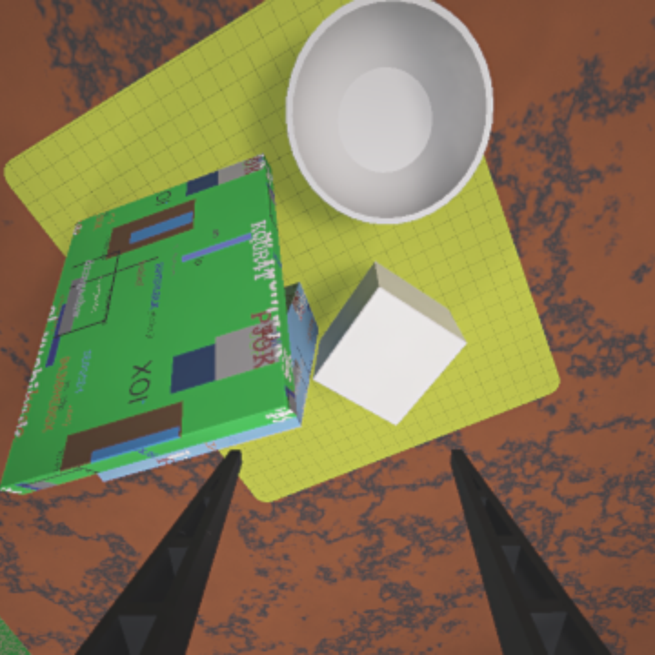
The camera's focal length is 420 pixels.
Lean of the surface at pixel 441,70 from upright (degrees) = 40 deg
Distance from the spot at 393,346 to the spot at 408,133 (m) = 0.120 m
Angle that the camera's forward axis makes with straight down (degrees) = 24 deg
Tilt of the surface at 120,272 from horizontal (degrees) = 57 deg
